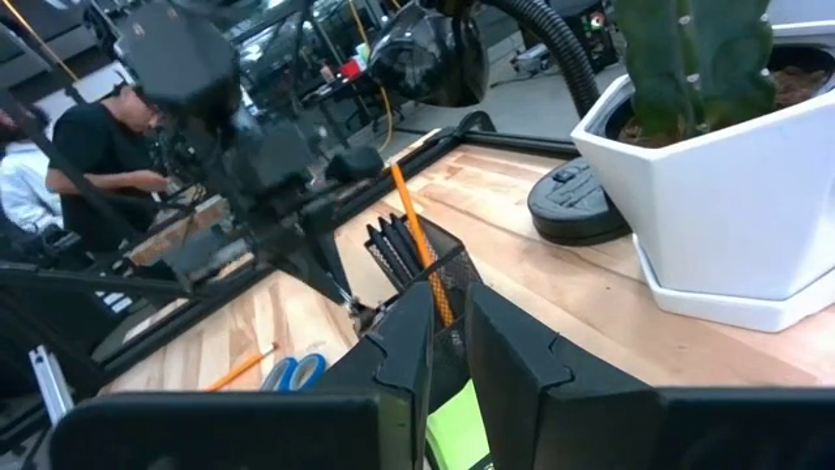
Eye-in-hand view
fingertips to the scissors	15 inches
